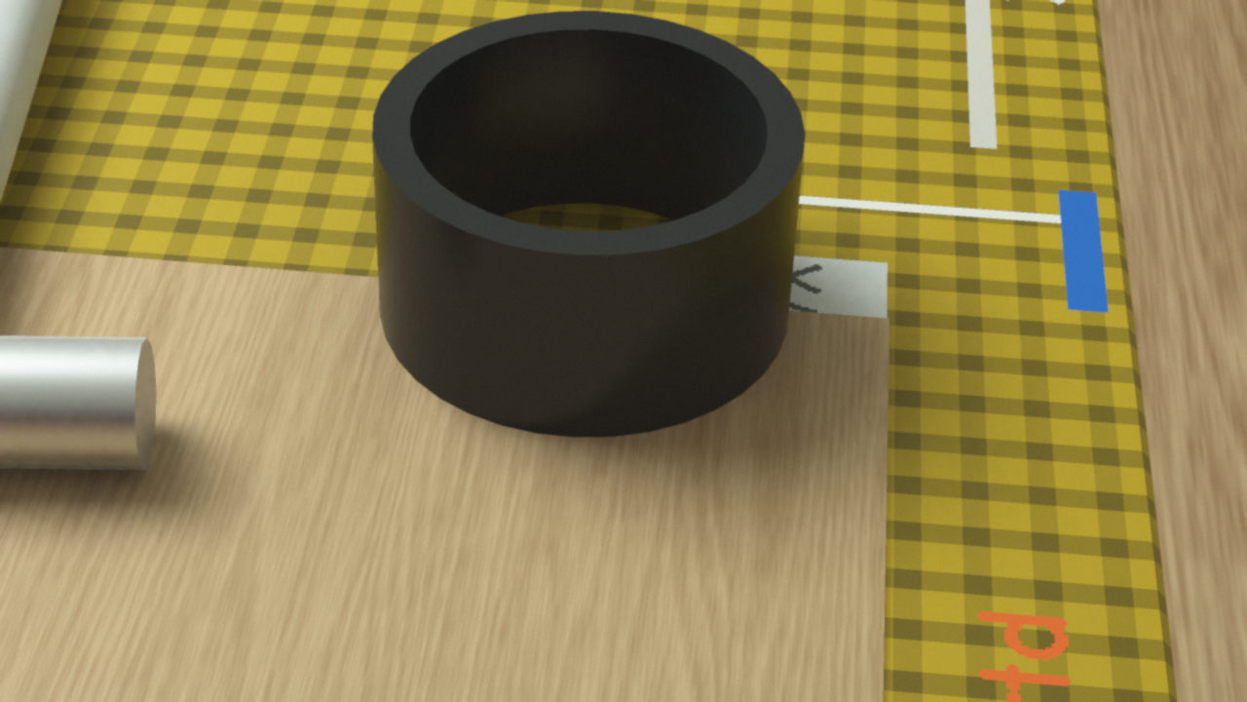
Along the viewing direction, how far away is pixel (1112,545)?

I'd estimate 50 centimetres.

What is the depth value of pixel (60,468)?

Roughly 50 centimetres.

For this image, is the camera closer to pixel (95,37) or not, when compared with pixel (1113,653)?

No

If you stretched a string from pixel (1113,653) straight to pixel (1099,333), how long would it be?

Straight line: 10 centimetres.

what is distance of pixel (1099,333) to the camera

The depth is 56 centimetres.

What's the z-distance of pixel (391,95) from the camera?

Roughly 53 centimetres.

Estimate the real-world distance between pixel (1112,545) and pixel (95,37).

Close to 30 centimetres.

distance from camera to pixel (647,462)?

52 centimetres from the camera.

